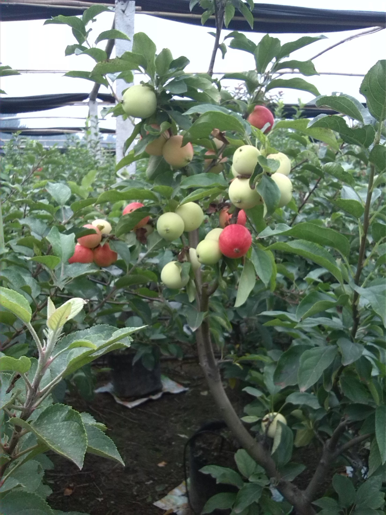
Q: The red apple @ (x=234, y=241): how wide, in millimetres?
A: 45mm
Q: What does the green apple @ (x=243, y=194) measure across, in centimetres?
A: 5cm
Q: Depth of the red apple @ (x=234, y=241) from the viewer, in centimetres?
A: 99cm
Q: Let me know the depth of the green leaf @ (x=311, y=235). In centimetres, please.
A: 97cm
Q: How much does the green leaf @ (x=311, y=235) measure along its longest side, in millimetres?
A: 117mm
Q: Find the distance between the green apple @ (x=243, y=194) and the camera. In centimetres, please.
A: 97cm
